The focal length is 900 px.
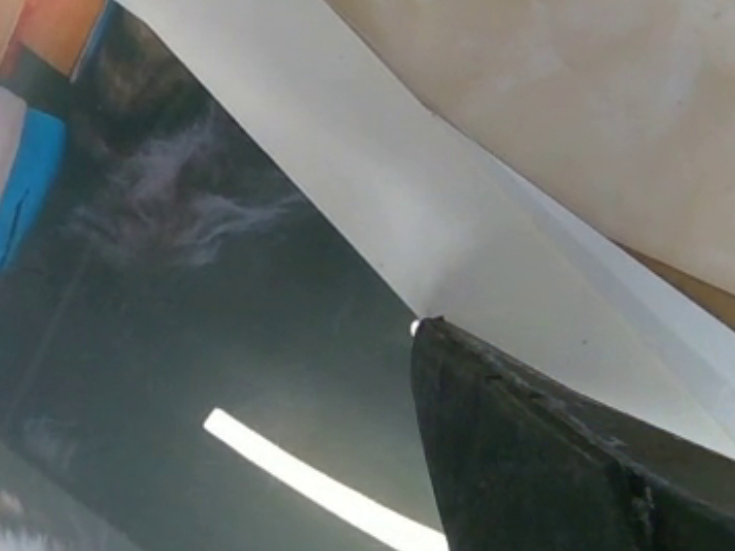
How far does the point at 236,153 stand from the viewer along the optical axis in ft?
0.506

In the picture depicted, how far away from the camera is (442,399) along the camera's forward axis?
0.144m

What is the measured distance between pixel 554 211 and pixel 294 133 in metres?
0.043

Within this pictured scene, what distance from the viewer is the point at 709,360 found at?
0.492 feet

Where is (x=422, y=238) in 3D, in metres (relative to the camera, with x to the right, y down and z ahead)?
(0.008, -0.006, 0.153)

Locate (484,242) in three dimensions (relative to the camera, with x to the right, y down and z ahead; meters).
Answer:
(0.018, -0.006, 0.151)

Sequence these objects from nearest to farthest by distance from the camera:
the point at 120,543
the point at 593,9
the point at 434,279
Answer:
the point at 593,9, the point at 434,279, the point at 120,543

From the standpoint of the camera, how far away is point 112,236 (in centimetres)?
16.6

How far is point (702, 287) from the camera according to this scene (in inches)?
5.75

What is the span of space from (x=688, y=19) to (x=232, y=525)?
0.123 meters

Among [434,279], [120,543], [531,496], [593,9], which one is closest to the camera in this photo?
[531,496]

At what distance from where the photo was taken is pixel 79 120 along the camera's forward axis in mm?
158

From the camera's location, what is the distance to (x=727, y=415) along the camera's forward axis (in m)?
0.152

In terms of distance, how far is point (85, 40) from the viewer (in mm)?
152

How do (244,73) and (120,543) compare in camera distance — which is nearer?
(244,73)

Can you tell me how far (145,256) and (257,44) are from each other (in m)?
0.047

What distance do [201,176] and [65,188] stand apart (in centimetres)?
2.9

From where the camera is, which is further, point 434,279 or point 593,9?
point 434,279

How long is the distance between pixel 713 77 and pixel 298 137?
6.1 centimetres

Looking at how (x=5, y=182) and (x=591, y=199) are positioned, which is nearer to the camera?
(x=591, y=199)

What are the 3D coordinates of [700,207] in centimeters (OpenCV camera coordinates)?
(4.7, -1.0, 14.2)

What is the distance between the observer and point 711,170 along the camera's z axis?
14.0 cm

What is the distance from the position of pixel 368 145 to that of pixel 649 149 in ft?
0.135
